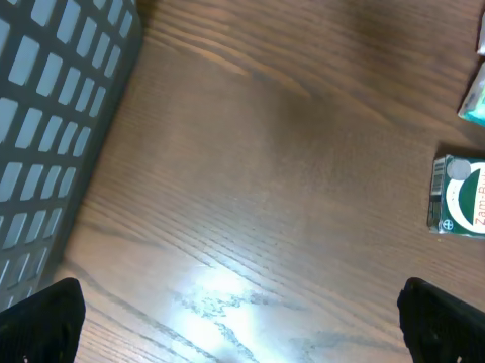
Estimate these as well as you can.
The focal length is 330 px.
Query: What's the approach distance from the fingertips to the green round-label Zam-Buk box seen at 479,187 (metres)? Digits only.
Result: 0.159
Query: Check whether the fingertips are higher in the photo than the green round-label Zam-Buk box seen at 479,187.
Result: no
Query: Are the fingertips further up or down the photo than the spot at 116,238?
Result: down
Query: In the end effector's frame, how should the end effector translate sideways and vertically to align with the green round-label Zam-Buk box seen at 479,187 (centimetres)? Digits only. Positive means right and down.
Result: [19.2, 4.4]
